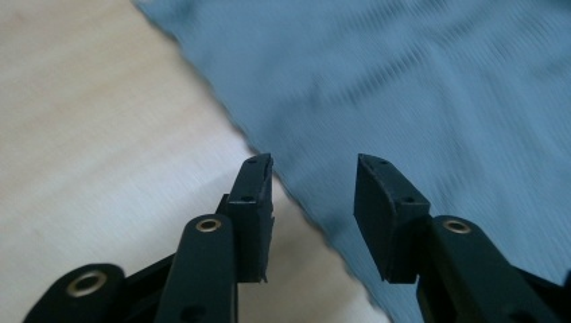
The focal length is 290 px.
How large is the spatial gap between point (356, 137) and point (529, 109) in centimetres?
9.2

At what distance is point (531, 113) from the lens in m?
0.14

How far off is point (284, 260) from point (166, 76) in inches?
4.05

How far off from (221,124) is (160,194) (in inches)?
1.58

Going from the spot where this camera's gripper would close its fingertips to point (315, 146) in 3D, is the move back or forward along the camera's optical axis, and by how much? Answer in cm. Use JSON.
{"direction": "forward", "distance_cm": 1.9}

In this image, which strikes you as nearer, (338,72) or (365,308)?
(365,308)

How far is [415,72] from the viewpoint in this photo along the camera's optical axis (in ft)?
0.49

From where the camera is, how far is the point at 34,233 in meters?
0.11

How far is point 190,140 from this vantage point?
0.13 m

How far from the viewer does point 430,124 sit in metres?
0.14

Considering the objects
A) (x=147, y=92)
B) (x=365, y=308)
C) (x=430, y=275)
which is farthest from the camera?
(x=147, y=92)

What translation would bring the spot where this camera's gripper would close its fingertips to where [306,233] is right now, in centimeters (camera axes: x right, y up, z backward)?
(-0.1, -2.2, -0.5)

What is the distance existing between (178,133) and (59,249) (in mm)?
64

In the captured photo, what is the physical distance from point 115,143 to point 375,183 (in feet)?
0.36

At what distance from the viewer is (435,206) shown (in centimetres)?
12.5

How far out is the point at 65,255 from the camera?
111 millimetres

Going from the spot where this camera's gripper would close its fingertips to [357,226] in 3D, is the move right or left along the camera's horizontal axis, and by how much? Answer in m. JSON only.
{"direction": "right", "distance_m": 0.020}

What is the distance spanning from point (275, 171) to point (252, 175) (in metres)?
0.04

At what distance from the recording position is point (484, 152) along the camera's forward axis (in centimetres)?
13.5

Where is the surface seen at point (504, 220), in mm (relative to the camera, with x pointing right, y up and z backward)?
(93, -25, -124)

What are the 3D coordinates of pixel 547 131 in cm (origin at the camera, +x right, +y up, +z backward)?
(12.7, 1.5, -14.1)

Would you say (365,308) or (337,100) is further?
(337,100)

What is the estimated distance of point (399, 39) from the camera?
0.16m

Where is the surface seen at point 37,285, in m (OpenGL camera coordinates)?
(-0.091, -0.046, -0.107)

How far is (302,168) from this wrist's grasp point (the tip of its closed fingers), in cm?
1.6

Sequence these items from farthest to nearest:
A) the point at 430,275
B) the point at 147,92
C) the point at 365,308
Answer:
the point at 147,92, the point at 365,308, the point at 430,275

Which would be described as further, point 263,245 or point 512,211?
point 512,211
